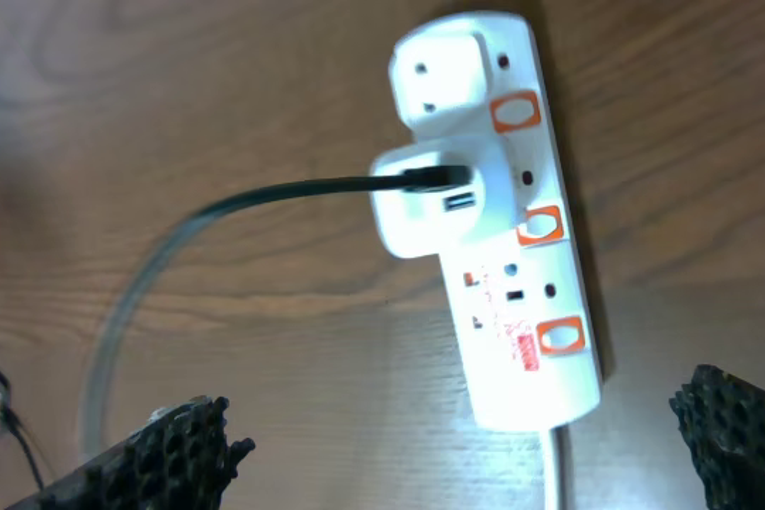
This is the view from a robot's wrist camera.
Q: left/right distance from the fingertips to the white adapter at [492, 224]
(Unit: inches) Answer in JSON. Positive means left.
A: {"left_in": -0.9}
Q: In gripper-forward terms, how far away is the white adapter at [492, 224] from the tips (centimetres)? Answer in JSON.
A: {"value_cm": 11.3}
